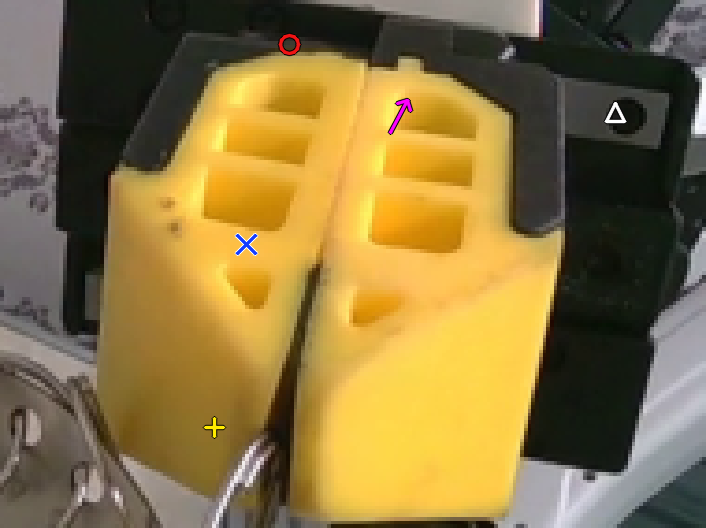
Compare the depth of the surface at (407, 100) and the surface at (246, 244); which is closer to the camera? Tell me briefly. The surface at (246, 244) is closer.
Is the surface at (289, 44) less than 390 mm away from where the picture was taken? yes
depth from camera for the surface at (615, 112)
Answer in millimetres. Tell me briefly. Around 173 mm.
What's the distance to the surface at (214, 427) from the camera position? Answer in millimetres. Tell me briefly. It's roughly 103 mm from the lens.
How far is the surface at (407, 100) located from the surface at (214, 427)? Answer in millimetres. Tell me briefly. Somewhere around 54 mm.
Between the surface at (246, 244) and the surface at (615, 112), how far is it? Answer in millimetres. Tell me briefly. Just about 86 mm.
